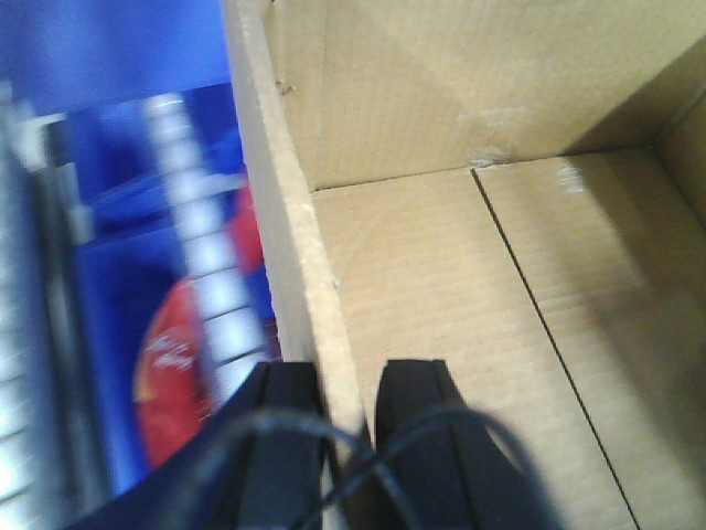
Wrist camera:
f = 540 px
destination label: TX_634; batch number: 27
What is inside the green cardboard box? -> The cardboard box is brown, not green, and the part of it that can be seen looks empty.
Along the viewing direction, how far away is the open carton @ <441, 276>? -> 33.6 cm
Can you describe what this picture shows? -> A dark gripper is at the edge of an open brown cardboard box, with blurry blue, red and white things off to the left.
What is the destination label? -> The destination label is TX_634.
